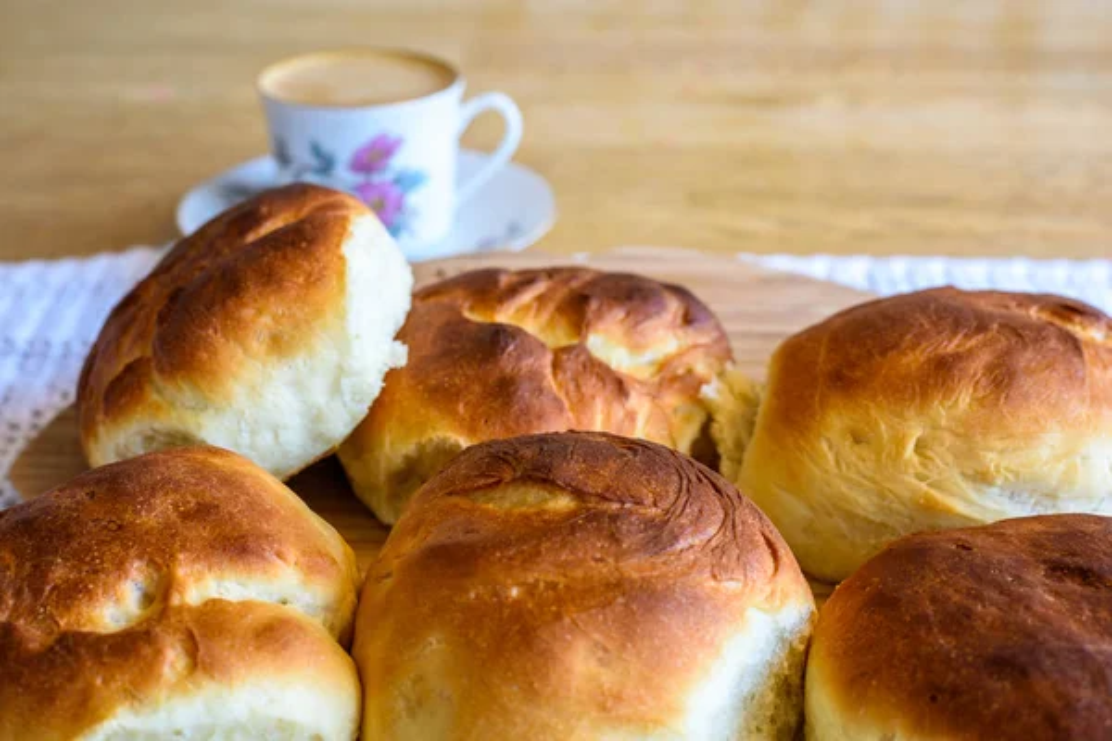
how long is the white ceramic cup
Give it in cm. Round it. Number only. 8
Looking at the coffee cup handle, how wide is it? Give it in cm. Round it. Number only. 2
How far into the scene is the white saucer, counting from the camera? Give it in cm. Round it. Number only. 64
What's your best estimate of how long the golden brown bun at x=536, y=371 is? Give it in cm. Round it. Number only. 11
